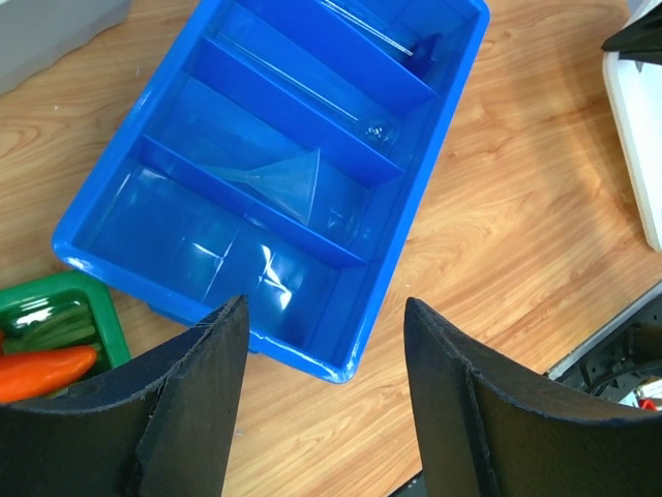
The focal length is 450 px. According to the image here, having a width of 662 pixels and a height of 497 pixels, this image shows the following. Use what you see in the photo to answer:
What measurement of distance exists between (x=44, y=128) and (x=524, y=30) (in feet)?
1.72

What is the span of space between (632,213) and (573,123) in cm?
15.1

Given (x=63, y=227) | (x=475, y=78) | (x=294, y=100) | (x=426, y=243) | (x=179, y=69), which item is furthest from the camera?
(x=475, y=78)

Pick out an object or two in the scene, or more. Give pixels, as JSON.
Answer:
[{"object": "clear funnel-shaped cup", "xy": [281, 181]}]

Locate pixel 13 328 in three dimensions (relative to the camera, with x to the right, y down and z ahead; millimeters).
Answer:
(-196, 50, 273)

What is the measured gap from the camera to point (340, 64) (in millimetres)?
399

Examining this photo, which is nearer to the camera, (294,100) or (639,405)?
(294,100)

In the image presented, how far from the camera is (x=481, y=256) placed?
47.2 centimetres

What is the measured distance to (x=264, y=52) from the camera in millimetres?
384

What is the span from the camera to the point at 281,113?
13.86 inches

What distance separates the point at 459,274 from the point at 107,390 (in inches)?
16.51

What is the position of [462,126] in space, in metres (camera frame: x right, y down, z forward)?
(0.141, -0.130, 0.479)

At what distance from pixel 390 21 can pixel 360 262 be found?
24.9 cm

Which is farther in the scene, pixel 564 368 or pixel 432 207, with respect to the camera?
pixel 564 368

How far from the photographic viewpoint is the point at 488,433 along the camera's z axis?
7.2cm

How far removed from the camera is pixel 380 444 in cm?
39.7

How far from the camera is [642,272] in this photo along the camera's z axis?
590 mm

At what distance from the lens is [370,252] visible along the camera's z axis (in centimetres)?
34.3
